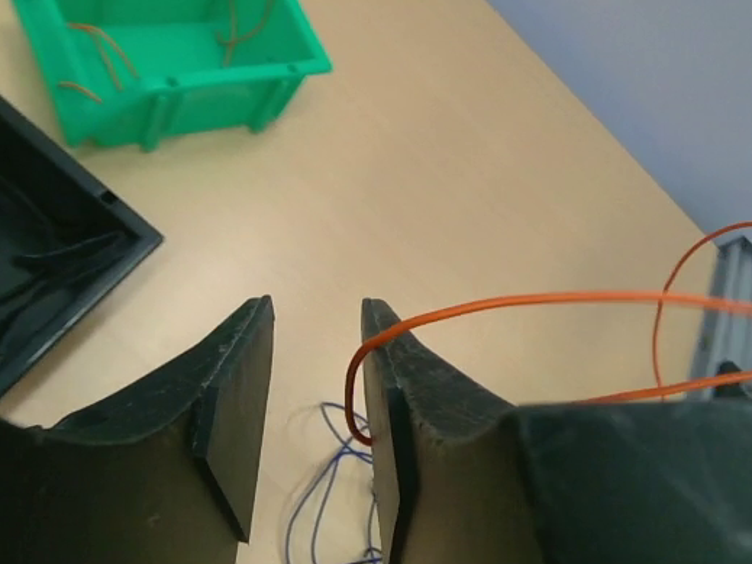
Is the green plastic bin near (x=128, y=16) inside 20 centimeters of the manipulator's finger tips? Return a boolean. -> False
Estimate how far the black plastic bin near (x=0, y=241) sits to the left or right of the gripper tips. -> 19.0 centimeters left
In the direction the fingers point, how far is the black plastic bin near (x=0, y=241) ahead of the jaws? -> 12.8 centimeters
